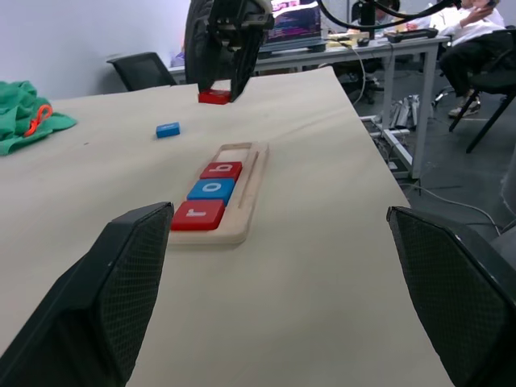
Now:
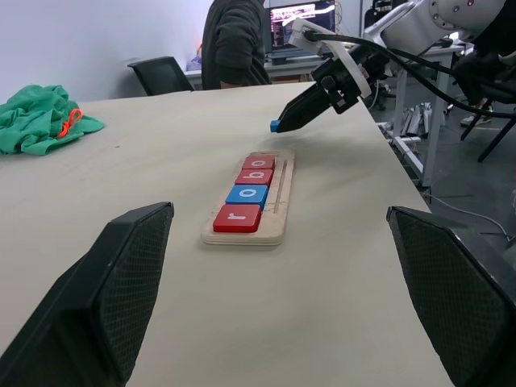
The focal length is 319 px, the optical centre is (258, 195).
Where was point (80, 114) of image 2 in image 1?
[49, 110]
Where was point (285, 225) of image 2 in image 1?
[248, 221]
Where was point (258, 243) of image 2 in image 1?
[218, 242]
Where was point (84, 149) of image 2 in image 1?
[51, 147]
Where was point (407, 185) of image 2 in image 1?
[384, 174]
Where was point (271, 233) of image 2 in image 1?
[232, 230]
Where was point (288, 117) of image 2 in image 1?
moved
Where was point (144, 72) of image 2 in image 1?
[125, 68]
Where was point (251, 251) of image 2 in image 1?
[209, 251]
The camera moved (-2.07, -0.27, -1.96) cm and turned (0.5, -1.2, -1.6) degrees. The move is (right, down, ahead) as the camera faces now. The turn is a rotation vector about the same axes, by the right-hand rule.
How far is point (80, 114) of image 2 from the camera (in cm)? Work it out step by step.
In image 1: (49, 110)
Lens distortion: small
Without the rotation = (49, 110) rotated by (-0.5, 1.2, 1.6) degrees = (61, 108)
Parallax in x = 61 - 80 = -19 px
Pixels from centre = 61 - 258 = -197 px
Depth = (focal length · move right - pixels from centre · move ahead) / parallax = (319 · (-2.07) - (-197) · (-1.96)) / (-19) = (-660.33 - 386.12) / (-19) = -1046.45 / (-19) = 55.1 cm
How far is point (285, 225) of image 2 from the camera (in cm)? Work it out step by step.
In image 1: (248, 221)
Lens distortion: small
Without the rotation = (248, 221) rotated by (-0.5, 1.2, 1.6) degrees = (254, 224)
Parallax in x = 254 - 285 = -31 px
Pixels from centre = 254 - 258 = -4 px
Depth = (focal length · move right - pixels from centre · move ahead) / parallax = (319 · (-2.07) - (-4) · (-1.96)) / (-31) = (-660.33 - 7.84) / (-31) = -668.17 / (-31) = 21.6 cm
